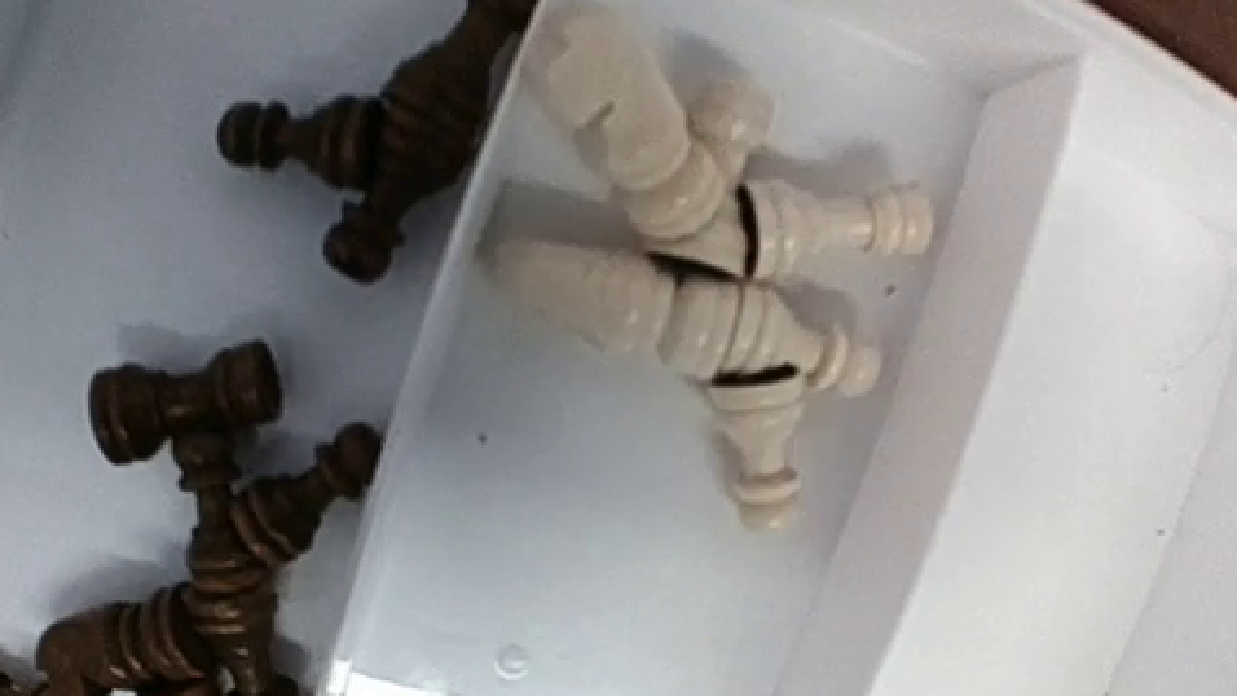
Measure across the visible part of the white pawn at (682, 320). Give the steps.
Physical span ≈ 6.5 cm
Opposite edges: (497, 274), (878, 370)
Span in pixels = √((878 - 497)² + (370 - 274)²) = 393 px
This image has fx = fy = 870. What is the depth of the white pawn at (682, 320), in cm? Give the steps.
Depth = focal length · physical span / span in pixels = 870 · 6.5 / 393 = 14.4 cm
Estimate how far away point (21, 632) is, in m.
0.144
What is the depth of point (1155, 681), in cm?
15.5
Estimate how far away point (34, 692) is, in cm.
13.6
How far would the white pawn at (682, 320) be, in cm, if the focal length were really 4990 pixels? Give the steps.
Depth = focal length · physical span / span in pixels = 4990 · 6.5 / 393 = 82.5 cm
